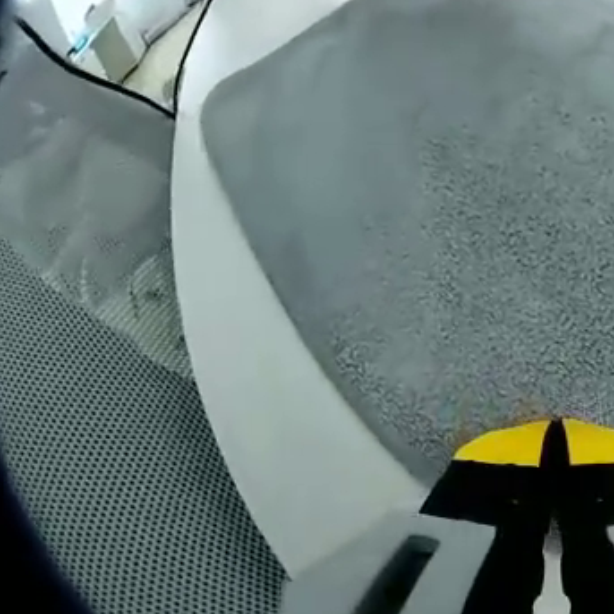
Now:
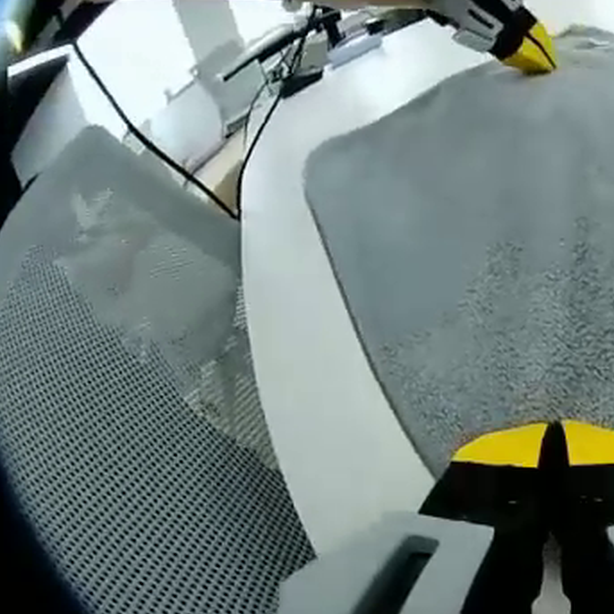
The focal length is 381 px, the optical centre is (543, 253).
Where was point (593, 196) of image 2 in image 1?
[544, 135]
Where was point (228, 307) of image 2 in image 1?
[158, 214]
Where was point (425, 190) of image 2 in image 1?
[363, 99]
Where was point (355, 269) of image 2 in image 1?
[279, 186]
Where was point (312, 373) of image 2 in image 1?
[231, 304]
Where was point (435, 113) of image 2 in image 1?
[394, 7]
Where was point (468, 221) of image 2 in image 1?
[402, 143]
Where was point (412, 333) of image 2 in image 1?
[329, 272]
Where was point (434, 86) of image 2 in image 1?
out of view
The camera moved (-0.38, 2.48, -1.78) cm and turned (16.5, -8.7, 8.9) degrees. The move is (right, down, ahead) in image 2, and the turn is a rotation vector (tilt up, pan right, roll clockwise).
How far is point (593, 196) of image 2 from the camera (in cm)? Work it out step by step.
Same point in image 1: (544, 135)
Lens distortion: small
Without the rotation = (544, 135) rotated by (-16.5, 8.7, -8.9) degrees = (592, 244)
Disparity in y = 244 - 196 = 48 px
Pixels from centre = 244 - 253 = -9 px
Depth = (focal length * move down - pixels from centre * move ahead) / disparity = (381 * 2.48 - (-9) * (-1.78)) / 48 = (944.88 - 16.02) / 48 = 928.86 / 48 = 19.4 cm
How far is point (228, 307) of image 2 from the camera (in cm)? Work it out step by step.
Same point in image 1: (158, 214)
Lens distortion: too large to triangulate
Depth by eye ~ 19.2 cm
